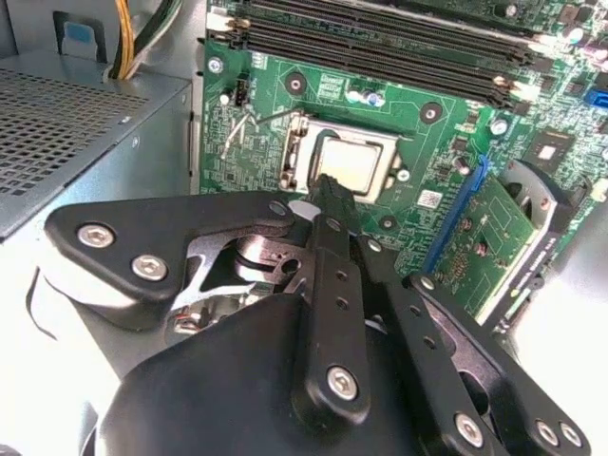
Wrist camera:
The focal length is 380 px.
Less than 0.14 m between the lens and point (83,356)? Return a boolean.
True
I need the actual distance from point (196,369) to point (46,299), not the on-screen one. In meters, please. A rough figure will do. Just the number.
0.04
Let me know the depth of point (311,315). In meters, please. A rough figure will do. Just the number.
0.08
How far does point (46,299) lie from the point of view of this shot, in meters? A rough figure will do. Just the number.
0.08
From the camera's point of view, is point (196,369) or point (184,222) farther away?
point (184,222)
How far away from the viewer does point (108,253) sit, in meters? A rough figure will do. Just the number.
0.07
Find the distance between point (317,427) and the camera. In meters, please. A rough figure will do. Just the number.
0.06
